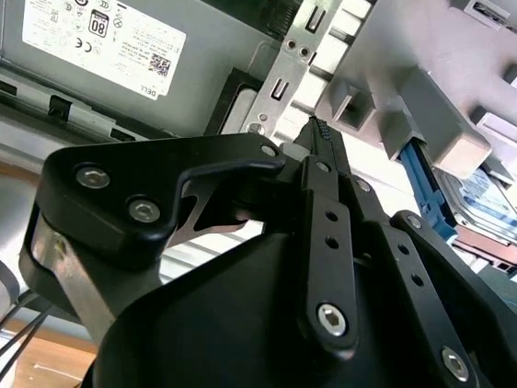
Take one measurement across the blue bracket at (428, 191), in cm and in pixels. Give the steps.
Actual span ≈ 1.8 cm
Opposite edges: (416, 197), (438, 188)
Span in the image = √((438 − 416)² + (197 − 188)²) = 24 px
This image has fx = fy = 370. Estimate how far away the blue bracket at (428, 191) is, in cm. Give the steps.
Distance from the camera = focal length × actual span / span in the image = 370 × 1.8 / 24 = 27.8 cm
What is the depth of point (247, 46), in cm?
18.5
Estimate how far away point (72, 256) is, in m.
0.07
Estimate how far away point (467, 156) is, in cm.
22.8
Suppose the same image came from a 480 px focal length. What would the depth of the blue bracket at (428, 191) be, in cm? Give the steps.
Distance from the camera = focal length × actual span / span in the image = 480 × 1.8 / 24 = 36.0 cm
